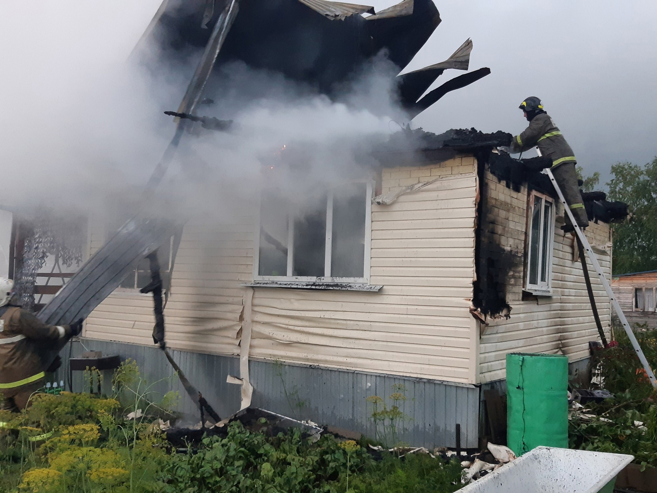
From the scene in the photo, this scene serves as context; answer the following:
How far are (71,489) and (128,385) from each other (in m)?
3.15

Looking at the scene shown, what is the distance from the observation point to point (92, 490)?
387cm

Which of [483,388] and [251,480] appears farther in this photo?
[483,388]

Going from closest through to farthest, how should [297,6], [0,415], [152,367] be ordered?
[0,415] → [297,6] → [152,367]

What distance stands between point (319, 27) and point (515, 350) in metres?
5.21

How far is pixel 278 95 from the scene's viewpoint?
312 inches

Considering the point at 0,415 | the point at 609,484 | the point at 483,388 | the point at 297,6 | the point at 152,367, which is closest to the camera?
the point at 609,484

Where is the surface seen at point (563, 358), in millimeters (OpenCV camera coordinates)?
(2547, 1217, 5887)

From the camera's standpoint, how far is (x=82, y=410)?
5374 millimetres

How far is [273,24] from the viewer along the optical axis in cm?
765

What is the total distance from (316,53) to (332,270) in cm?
334

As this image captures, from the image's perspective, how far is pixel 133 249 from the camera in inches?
259

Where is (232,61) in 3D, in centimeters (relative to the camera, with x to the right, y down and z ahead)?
(-141, -271, 782)

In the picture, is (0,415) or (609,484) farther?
(0,415)

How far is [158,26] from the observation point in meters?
7.35

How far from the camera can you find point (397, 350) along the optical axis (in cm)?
648

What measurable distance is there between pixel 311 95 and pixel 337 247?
8.16 ft

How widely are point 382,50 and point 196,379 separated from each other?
586 centimetres

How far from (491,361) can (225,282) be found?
12.8ft

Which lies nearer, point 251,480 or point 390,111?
point 251,480

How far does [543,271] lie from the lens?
833cm

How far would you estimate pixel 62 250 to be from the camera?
35.3 feet

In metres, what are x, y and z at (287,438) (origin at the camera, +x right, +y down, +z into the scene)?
(-0.46, 2.15, 6.02)
